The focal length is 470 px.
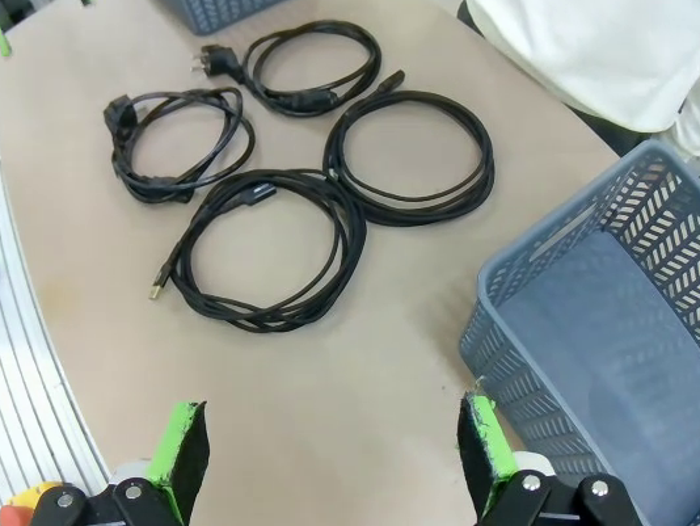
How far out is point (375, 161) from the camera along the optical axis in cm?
46.3

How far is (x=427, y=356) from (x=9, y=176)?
0.54 meters

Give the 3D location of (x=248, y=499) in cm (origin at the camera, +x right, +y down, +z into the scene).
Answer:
(-8.0, 18.7, 33.9)

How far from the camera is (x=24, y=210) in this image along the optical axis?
46.2 centimetres

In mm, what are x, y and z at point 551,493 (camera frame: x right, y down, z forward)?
(47, 53, 94)

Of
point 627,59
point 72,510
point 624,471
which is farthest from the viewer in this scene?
point 627,59

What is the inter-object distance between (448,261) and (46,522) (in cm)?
37.9

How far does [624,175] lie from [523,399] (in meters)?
0.19

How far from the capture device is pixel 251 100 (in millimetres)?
506

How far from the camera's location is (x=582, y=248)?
414mm

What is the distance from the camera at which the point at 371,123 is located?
1.591 ft

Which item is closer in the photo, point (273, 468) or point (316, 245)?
point (273, 468)

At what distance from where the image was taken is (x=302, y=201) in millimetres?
448

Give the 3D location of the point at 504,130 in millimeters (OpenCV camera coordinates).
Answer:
(165, -142, 477)

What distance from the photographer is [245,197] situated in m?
0.44

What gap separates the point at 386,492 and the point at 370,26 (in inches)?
20.65

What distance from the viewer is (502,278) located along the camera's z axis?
1.045 feet

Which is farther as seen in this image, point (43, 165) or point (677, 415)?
point (43, 165)

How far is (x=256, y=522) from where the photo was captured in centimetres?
33.1

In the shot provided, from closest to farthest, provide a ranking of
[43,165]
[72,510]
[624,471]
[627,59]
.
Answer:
[72,510] < [624,471] < [627,59] < [43,165]

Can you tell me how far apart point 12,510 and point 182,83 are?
534 millimetres

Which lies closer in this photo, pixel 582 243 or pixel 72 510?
pixel 72 510

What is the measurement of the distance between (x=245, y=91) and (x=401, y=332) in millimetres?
326
